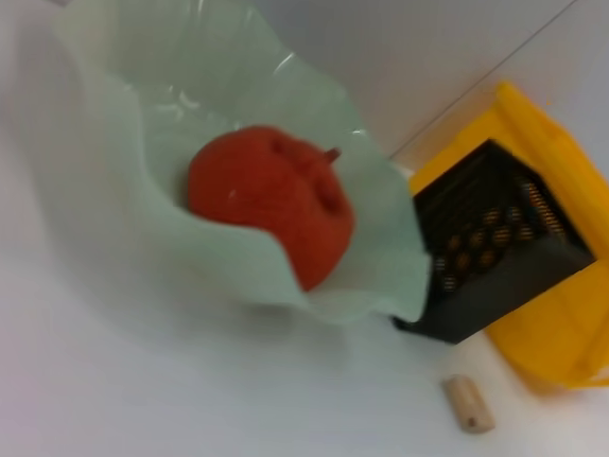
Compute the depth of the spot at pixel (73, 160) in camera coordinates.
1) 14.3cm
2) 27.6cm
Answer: 2
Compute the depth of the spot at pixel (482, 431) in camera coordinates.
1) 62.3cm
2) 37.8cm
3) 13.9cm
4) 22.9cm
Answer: 2
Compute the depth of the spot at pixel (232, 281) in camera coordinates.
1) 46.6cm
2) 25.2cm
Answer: 2
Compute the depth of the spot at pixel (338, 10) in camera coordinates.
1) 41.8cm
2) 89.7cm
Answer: 1
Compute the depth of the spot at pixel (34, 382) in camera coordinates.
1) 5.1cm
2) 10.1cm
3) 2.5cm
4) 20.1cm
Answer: 4
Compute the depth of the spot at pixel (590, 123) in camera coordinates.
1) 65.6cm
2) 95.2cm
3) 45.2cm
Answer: 1
